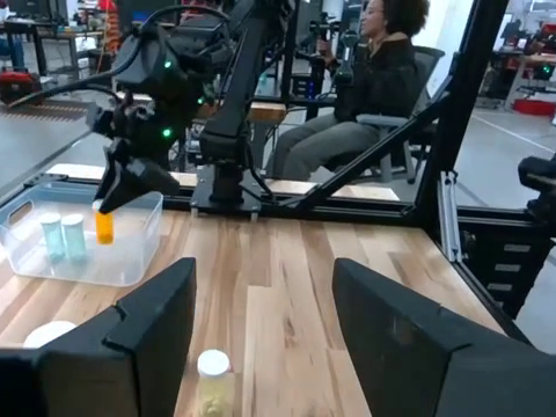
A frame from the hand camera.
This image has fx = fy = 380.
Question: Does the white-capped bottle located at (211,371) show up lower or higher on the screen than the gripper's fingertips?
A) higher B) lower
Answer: B) lower

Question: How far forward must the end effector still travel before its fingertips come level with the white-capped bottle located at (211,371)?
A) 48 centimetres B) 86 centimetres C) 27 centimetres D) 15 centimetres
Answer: D) 15 centimetres

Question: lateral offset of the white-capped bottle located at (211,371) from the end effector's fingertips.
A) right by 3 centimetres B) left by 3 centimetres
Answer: B) left by 3 centimetres

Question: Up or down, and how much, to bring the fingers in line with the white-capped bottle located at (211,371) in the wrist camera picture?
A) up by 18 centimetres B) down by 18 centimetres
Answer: B) down by 18 centimetres

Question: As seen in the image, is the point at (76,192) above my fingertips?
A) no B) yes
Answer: B) yes

